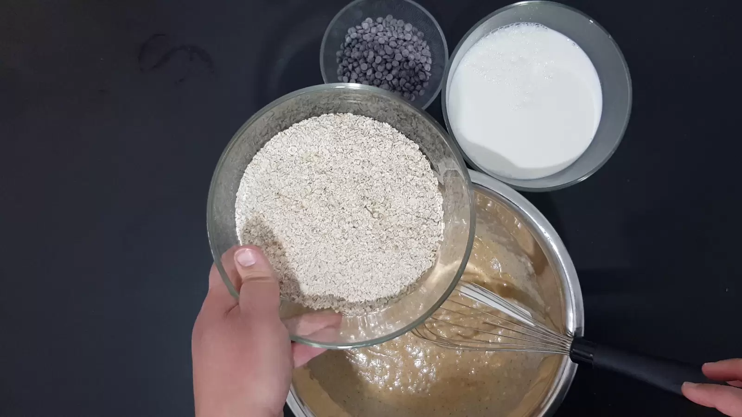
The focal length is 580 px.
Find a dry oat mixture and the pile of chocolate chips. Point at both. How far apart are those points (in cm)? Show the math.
Dry oat mixture: pixel (342, 211), depth ≈ 38.6 cm
Pile of chocolate chips: pixel (386, 56), depth ≈ 45.0 cm
Offset across the image ≈ 12.5 cm
Depth offset = 45.0 - 38.6 = 6.4 cm
Total distance = √(offset across the image² + depth offset²) = √(12.5² + 6.4²) = 14.0 cm
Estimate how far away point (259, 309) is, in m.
0.351
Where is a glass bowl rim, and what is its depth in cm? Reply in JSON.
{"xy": [398, 100], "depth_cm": 38.6}
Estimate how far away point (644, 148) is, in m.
0.462
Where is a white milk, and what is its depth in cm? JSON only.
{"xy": [524, 102], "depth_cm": 44.2}
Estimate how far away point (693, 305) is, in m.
0.458
